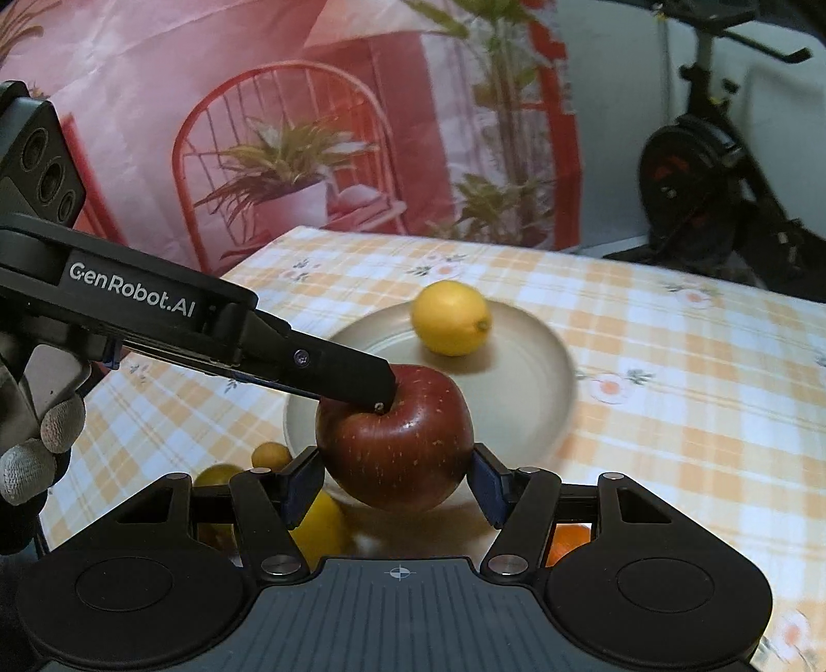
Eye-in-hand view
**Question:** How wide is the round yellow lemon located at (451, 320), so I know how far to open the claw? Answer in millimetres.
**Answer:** roughly 55 mm

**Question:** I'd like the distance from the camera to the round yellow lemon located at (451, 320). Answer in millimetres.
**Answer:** 263 mm from the camera.

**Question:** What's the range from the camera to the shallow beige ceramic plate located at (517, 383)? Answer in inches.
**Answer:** 10.2 in.

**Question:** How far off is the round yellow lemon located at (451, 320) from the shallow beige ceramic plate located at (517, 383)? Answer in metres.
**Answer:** Roughly 0.063 m.

